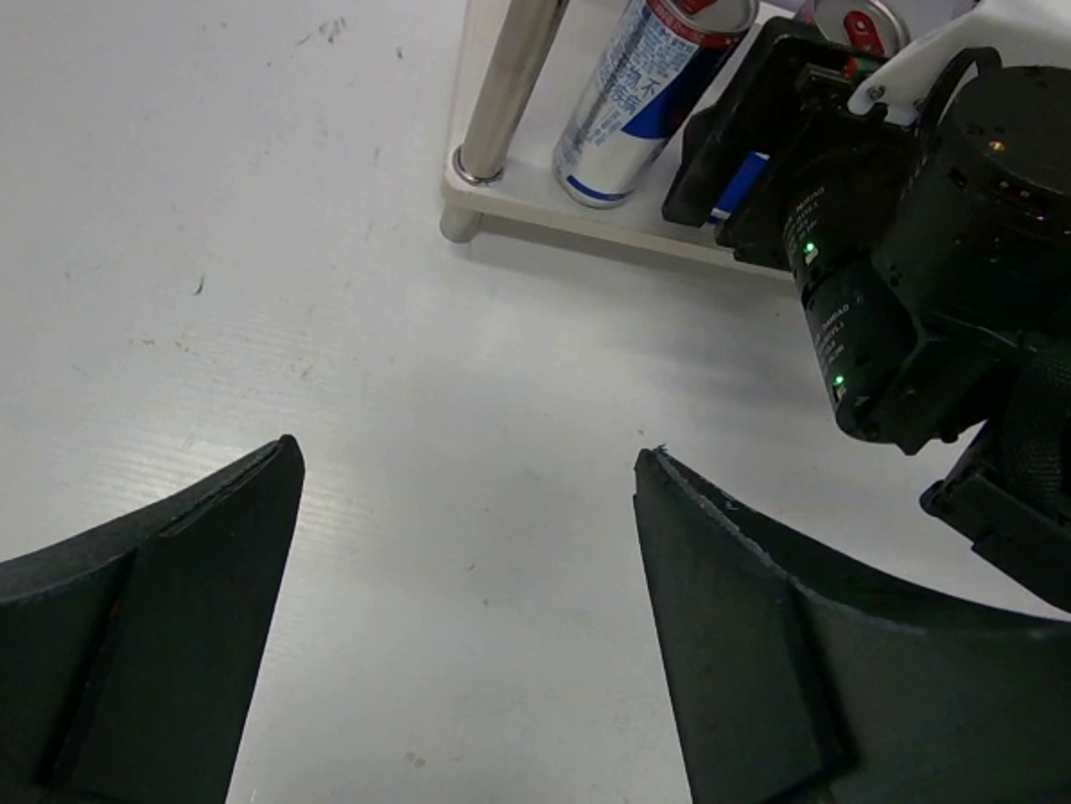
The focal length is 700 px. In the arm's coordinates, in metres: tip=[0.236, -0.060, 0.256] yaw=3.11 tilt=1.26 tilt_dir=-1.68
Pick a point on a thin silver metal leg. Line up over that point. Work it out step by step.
Thin silver metal leg: at (510, 72)
Going straight down, the gripper lands at: (364, 574)
Error right in the image ≈ 0.034 m
Error up in the image ≈ 0.209 m
Image right, in the arm's axes = (cos(yaw), sin(yaw)) = (cos(3.11), sin(3.11)) = (-1.000, 0.032)
Image up, in the arm's axes = (-sin(yaw), cos(yaw)) = (-0.032, -1.000)
Move = error right × image right + error up × image up = 0.034 × (-1.000, 0.032) + 0.209 × (-0.032, -1.000) = (-0.041, -0.208) m
Target = tip + move = (0.236, -0.060) + (-0.041, -0.208) = (0.195, -0.268) m
Length of the move = √((-0.041)² + (-0.208)²) = 0.212 m
Lined up before the move (within 0.02 m)? 0.212 ≥ 0.02, so no
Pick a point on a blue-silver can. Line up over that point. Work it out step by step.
Blue-silver can: at (695, 6)
Going straight down, the gripper lands at: (364, 574)
Error right in the image ≈ 0.102 m
Error up in the image ≈ 0.216 m
Image right, in the arm's axes = (cos(yaw), sin(yaw)) = (cos(3.11), sin(3.11)) = (-1.000, 0.032)
Image up, in the arm's axes = (-sin(yaw), cos(yaw)) = (-0.032, -1.000)
Move = error right × image right + error up × image up = 0.102 × (-1.000, 0.032) + 0.216 × (-0.032, -1.000) = (-0.109, -0.213) m
Target = tip + move = (0.236, -0.060) + (-0.109, -0.213) = (0.127, -0.273) m
Length of the move = √((-0.109)² + (-0.213)²) = 0.239 m
Lined up before the move (within 0.02 m)? 0.239 ≥ 0.02, so no
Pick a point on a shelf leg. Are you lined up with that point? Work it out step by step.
Shelf leg: at (458, 221)
Going straight down, the gripper lands at: (364, 574)
Error right in the image ≈ 0.037 m
Error up in the image ≈ 0.211 m
Image right, in the arm's axes = (cos(yaw), sin(yaw)) = (cos(3.11), sin(3.11)) = (-1.000, 0.032)
Image up, in the arm's axes = (-sin(yaw), cos(yaw)) = (-0.032, -1.000)
Move = error right × image right + error up × image up = 0.037 × (-1.000, 0.032) + 0.211 × (-0.032, -1.000) = (-0.044, -0.210) m
Target = tip + move = (0.236, -0.060) + (-0.044, -0.210) = (0.192, -0.270) m
Length of the move = √((-0.044)² + (-0.210)²) = 0.215 m
Lined up (within 0.02 m)? 0.215 ≥ 0.02, so no
